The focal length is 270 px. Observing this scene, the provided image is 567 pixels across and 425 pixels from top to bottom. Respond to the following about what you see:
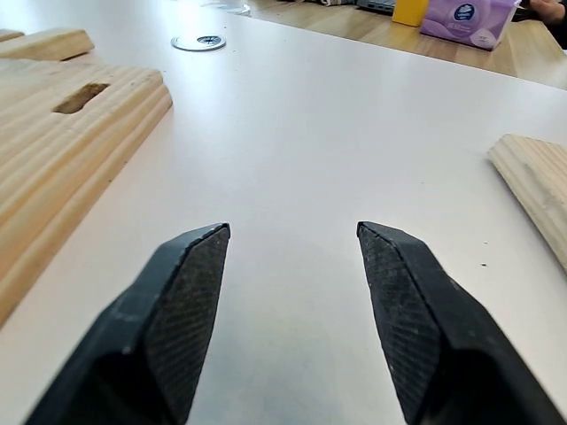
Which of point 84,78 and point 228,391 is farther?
point 84,78

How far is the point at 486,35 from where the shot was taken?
15.55 inches

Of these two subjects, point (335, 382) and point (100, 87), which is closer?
point (335, 382)

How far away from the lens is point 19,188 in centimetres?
11.4

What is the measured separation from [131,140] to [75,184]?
49mm

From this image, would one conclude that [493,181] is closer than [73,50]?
Yes

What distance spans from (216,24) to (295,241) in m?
0.382

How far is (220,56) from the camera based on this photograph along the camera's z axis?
289 millimetres

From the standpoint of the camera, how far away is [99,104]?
0.164 metres

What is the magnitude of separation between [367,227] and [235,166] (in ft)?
0.326

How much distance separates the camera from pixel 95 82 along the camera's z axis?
0.181 m

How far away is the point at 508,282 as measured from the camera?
0.407 ft

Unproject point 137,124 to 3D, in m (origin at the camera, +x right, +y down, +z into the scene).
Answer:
(-0.099, -0.063, 0.176)

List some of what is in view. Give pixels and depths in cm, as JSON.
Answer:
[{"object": "small grey disc", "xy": [198, 41], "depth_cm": 31.4}]

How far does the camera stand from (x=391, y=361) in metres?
0.074

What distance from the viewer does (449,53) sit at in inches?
15.75

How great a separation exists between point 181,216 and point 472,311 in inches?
4.93

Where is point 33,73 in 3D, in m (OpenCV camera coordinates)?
(-0.183, -0.105, 0.188)
